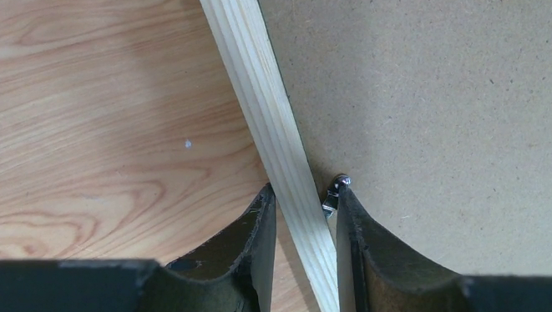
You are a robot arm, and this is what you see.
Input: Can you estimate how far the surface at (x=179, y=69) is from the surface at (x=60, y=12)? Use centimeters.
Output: 3.7 centimeters
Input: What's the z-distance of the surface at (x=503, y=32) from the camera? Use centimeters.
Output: 13.2 centimeters
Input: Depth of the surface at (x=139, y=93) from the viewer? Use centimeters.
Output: 12.8 centimeters
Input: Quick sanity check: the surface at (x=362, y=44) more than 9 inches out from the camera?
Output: no
